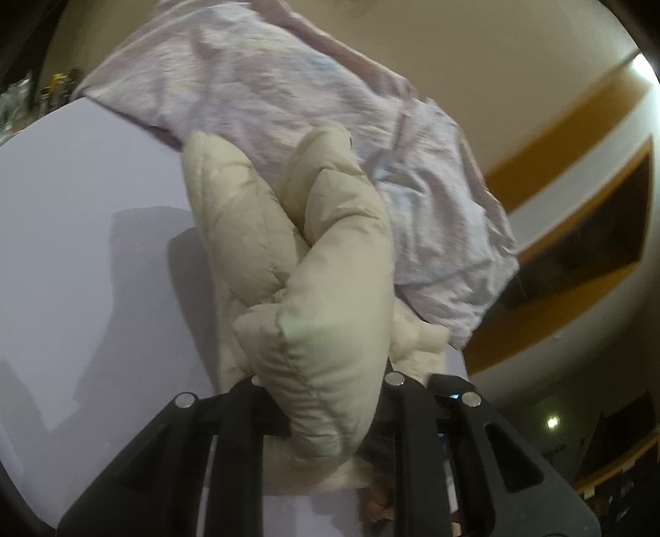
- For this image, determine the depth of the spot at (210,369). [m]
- 0.218 metres.
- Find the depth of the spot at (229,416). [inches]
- It's 2.3 inches away.
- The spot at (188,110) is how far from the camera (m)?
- About 0.286 metres.
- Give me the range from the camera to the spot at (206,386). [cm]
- 20.5 centimetres or so.
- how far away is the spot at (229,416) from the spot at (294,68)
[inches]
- About 16.9 inches apart.
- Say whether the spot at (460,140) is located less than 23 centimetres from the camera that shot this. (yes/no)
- no
